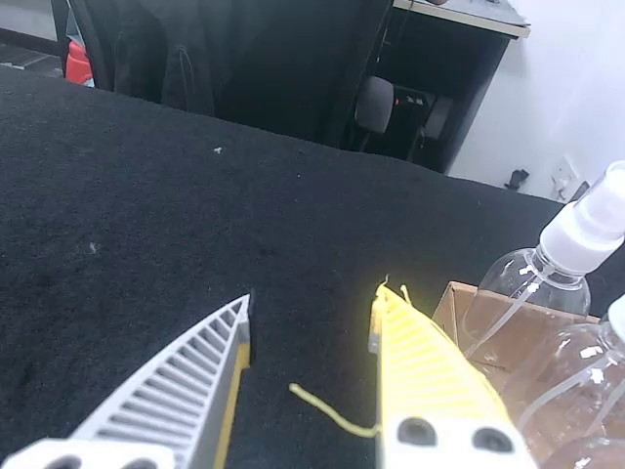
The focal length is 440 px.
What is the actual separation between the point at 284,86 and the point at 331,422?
1.749 ft

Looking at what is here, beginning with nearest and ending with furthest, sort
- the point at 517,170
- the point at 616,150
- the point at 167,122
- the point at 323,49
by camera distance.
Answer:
1. the point at 167,122
2. the point at 323,49
3. the point at 616,150
4. the point at 517,170

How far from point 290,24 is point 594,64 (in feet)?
4.52

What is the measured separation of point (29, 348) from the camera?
27.3 cm

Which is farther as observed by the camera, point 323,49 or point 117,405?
point 323,49

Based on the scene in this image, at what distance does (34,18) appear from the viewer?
1.92 m

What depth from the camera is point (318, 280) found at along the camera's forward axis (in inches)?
14.54

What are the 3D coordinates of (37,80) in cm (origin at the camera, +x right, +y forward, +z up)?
(-32.5, 54.9, 18.2)

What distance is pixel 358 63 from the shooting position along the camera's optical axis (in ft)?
2.19

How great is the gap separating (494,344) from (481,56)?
1.61 metres

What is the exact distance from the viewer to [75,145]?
1.502ft

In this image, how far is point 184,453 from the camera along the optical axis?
3.07 inches

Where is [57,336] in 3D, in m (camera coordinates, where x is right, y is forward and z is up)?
(-0.155, 0.283, -0.069)

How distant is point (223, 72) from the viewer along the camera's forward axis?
0.67 m

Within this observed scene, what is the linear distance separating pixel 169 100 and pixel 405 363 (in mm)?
669

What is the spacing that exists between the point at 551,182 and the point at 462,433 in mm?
1934

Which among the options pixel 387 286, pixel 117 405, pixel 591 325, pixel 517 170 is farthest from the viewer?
pixel 517 170

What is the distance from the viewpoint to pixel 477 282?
1.313ft

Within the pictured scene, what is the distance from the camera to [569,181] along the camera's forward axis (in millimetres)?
1622

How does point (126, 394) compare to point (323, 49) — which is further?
point (323, 49)

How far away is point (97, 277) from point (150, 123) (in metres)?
0.25

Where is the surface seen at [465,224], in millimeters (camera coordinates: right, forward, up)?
(174, 471, 4)

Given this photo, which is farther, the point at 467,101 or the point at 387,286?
the point at 467,101
